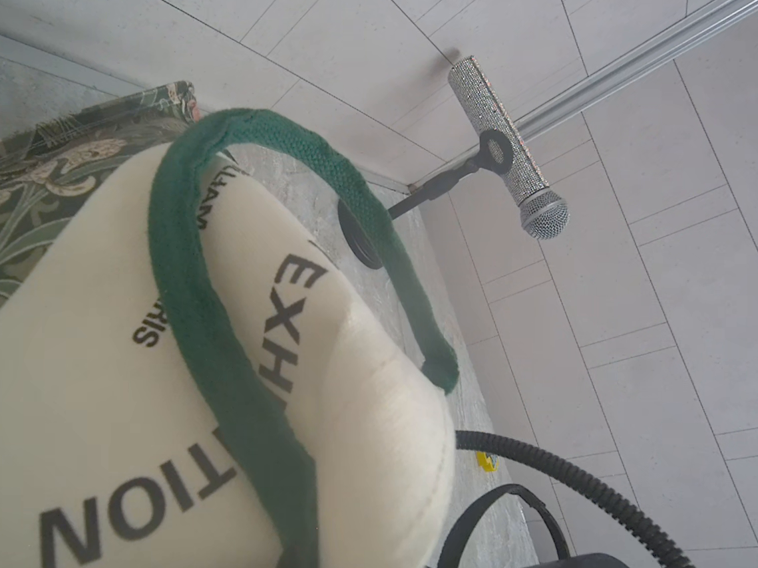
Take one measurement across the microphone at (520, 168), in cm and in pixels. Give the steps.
True size ~ 23.5 cm
Edges: (464, 58), (555, 236)
Size in pixels = sqrt((555 - 464)**2 + (236 - 58)**2) = 200 px
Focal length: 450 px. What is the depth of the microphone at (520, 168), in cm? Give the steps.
Depth = focal length * true size / size in pixels = 450 * 23.5 / 200 = 52.9 cm
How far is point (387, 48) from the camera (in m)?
0.509
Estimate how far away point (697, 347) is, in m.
0.683
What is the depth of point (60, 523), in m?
0.104
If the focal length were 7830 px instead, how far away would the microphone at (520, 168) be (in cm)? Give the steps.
Depth = focal length * true size / size in pixels = 7830 * 23.5 / 200 = 920.0 cm
